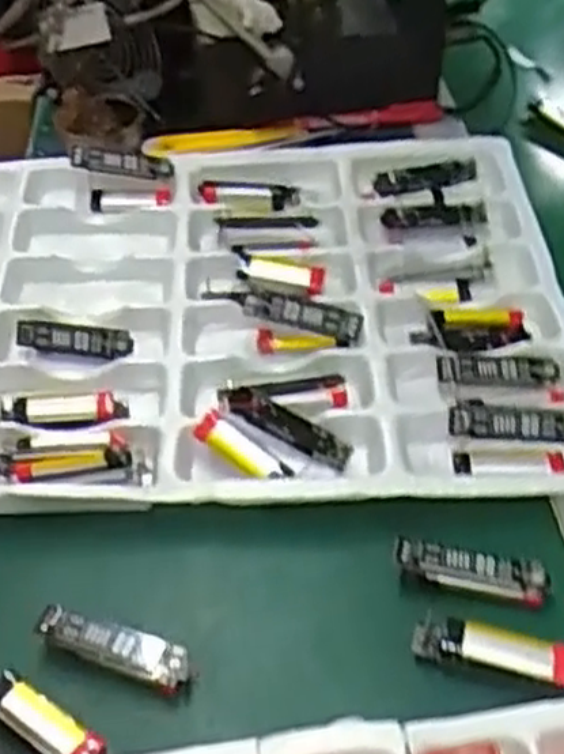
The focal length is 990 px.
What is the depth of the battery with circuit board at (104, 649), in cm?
42.2
